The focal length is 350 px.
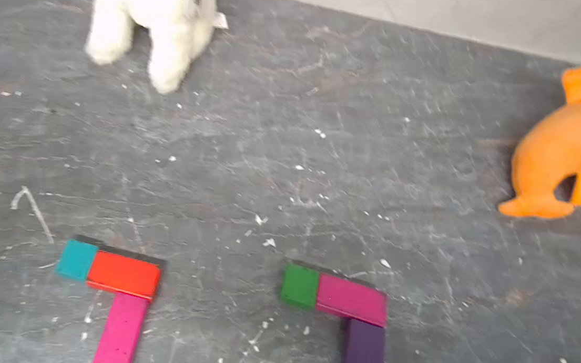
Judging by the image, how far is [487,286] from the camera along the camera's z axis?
0.376 metres

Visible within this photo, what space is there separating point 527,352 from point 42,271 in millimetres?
436

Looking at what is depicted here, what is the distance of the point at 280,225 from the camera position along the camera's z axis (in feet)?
1.168

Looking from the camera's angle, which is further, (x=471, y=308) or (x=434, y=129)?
(x=434, y=129)

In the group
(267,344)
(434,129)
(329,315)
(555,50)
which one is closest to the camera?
(267,344)

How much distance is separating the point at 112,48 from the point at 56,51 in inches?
3.17

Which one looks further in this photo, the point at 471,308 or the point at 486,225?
the point at 486,225

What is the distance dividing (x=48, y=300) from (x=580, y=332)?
47.6cm

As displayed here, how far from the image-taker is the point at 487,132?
47.3 cm

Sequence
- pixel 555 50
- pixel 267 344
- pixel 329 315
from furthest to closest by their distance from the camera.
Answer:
pixel 555 50 > pixel 329 315 > pixel 267 344

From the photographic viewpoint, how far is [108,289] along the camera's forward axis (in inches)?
10.84

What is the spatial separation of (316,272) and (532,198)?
23.8cm

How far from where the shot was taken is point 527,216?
0.425 metres

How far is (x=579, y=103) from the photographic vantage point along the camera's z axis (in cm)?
44.2

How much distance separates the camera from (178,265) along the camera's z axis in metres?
0.313

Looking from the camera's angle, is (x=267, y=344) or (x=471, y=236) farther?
(x=471, y=236)

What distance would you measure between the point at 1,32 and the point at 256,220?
0.401 metres

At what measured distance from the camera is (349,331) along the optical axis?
0.310 meters

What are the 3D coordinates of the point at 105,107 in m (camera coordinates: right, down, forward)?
(-0.213, -0.080, 0.375)

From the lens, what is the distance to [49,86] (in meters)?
0.372

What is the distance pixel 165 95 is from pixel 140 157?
0.274 feet

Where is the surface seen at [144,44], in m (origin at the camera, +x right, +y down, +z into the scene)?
(-0.187, -0.162, 0.429)

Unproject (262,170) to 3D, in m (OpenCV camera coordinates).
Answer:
(-0.033, -0.010, 0.382)
